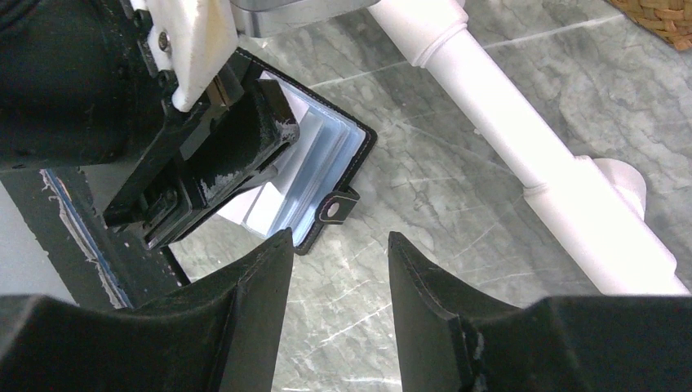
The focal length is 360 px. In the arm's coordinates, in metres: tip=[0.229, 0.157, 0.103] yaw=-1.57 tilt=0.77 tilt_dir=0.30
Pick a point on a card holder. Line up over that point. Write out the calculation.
Card holder: at (318, 202)
Going straight down, the gripper lands at: (382, 202)
Gap right in the image ~ -0.042 m
Gap up in the image ~ 0.000 m
Image right, in the arm's axes = (cos(yaw), sin(yaw)) = (cos(-1.57), sin(-1.57)) = (0.001, -1.000)
Image up, in the arm's axes = (-sin(yaw), cos(yaw)) = (1.000, 0.001)
Move = gap right * image right + gap up * image up = -0.042 * (0.001, -1.000) + 0.000 * (1.000, 0.001) = (0.000, 0.042) m
Goal = tip + move = (0.229, 0.157) + (0.000, 0.042) = (0.229, 0.199) m
Length of the move = sqrt(0.000**2 + 0.042**2) = 0.042 m
Lined up before the move (within 0.02 m)? 0.042 >= 0.02, so no
